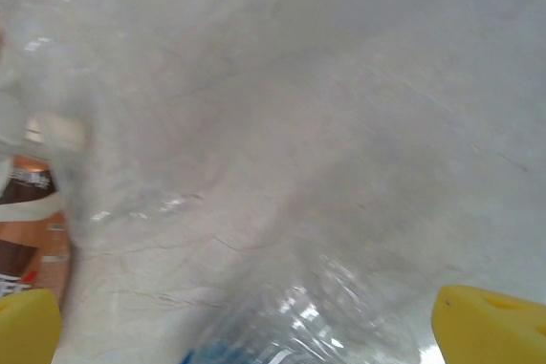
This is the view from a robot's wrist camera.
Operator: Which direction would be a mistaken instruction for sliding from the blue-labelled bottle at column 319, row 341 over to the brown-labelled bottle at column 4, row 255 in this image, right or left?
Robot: right
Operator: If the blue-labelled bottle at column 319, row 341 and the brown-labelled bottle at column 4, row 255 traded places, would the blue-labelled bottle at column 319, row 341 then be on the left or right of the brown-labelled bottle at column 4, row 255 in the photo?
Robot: left
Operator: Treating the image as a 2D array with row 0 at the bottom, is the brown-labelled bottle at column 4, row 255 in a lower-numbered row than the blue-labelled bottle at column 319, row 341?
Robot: no
